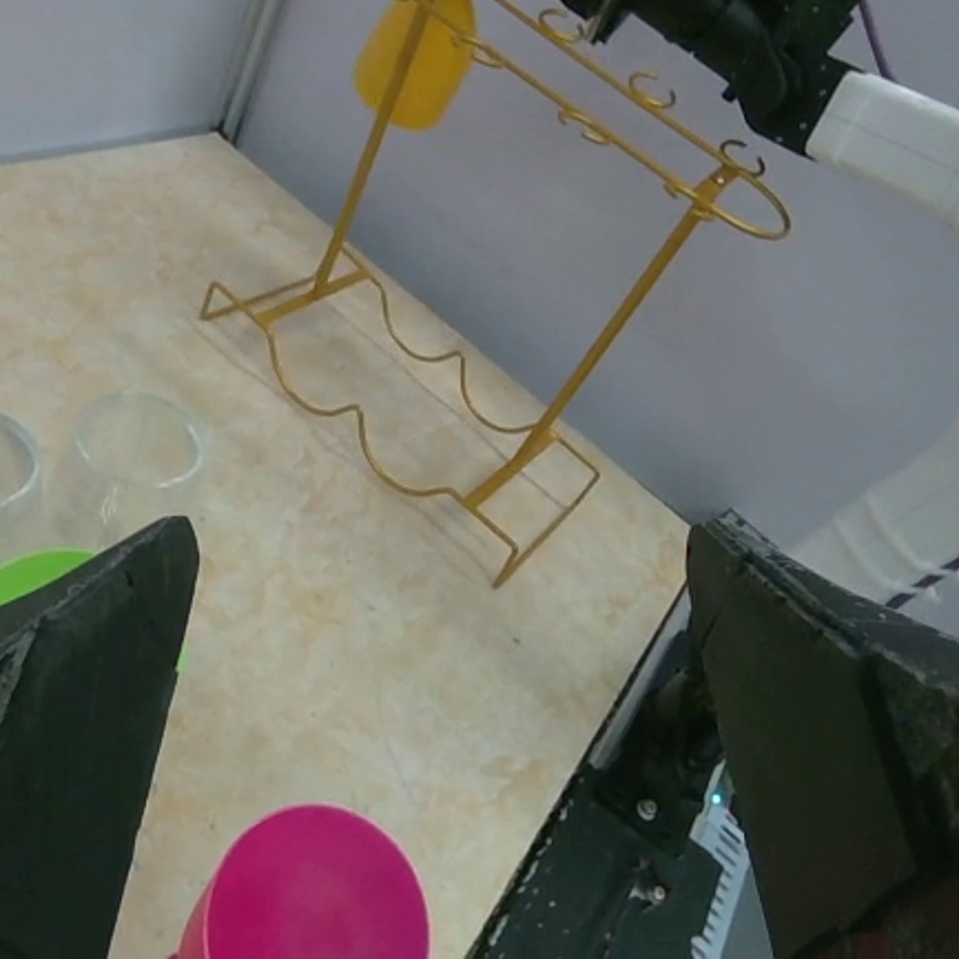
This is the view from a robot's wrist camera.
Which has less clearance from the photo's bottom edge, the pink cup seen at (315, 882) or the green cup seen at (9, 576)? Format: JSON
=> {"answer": "the pink cup"}
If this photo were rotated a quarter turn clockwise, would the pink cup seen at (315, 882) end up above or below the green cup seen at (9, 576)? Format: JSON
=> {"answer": "below"}
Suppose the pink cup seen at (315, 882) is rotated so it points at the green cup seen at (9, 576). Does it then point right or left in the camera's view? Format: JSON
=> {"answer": "left"}
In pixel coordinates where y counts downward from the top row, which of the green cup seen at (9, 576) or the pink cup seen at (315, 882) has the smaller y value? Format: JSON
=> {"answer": "the green cup"}
